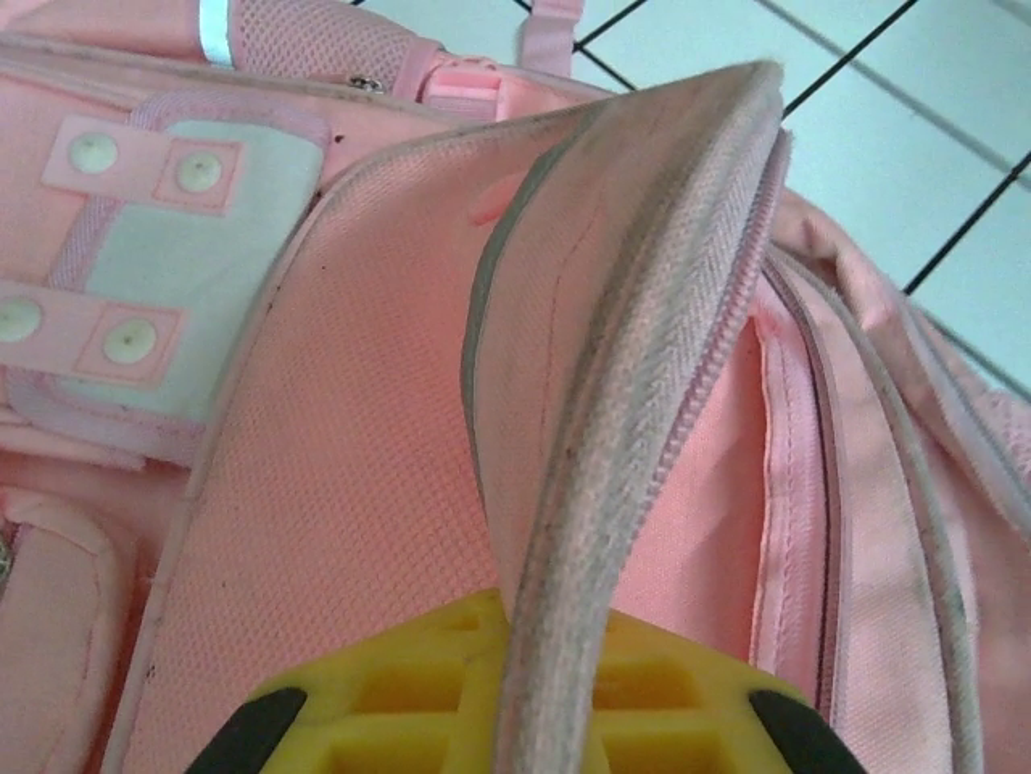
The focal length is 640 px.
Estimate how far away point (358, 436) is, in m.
0.153
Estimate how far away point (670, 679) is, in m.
0.069
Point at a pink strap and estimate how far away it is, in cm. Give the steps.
Pixel: (545, 52)
Edge pixels: (523, 29), (572, 38)
Apparent size = √((572 - 523)² + (38 - 29)²) = 50 px
True size ≈ 2.6 cm
Distance from the camera = focal length · true size / apparent size = 640 · 2.6 / 50 = 33.3 cm
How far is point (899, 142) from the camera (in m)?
0.312
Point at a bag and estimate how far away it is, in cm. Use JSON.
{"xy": [360, 358], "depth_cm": 16.3}
